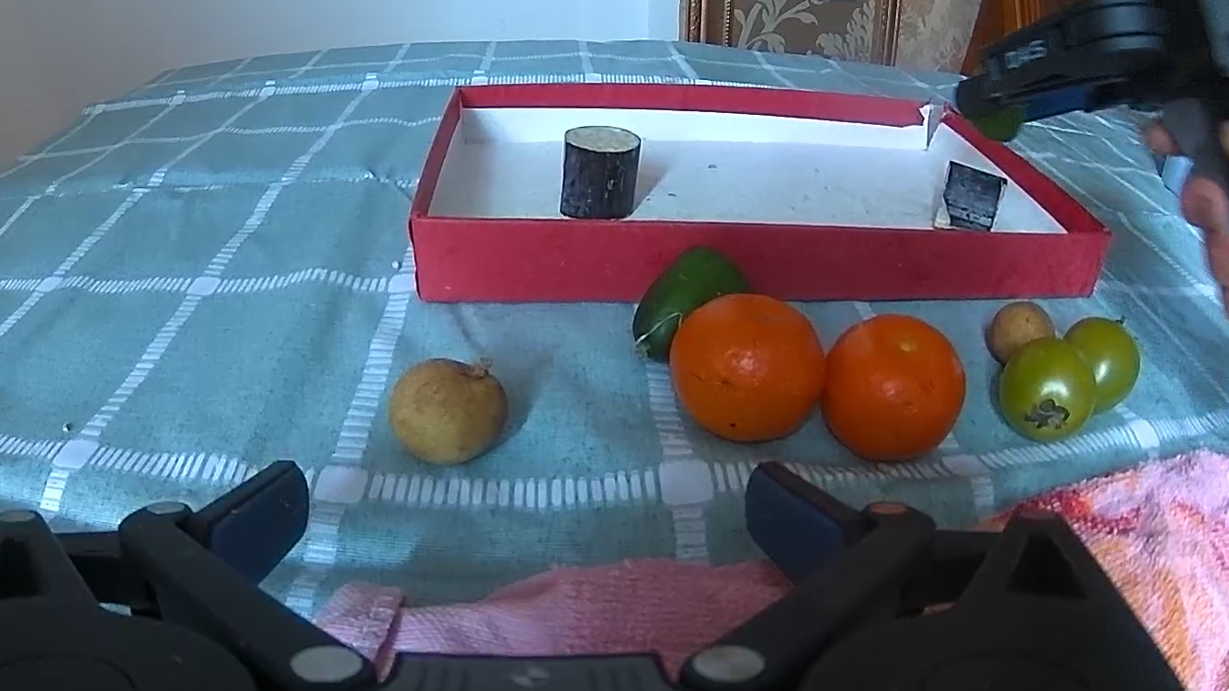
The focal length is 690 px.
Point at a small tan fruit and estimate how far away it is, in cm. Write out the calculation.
Position in the image: (447, 410)
Endpoints: (388, 411), (506, 411)
Span in the image = 506 − 388 = 118 px
Real span ≈ 3.1 cm
Depth = focal length × real span / span in the image = 690 × 3.1 / 118 = 18.1 cm
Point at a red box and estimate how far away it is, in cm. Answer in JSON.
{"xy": [850, 161], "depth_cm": 37.4}
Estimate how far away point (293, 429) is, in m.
0.19
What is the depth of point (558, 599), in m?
0.13
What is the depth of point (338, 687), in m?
0.06
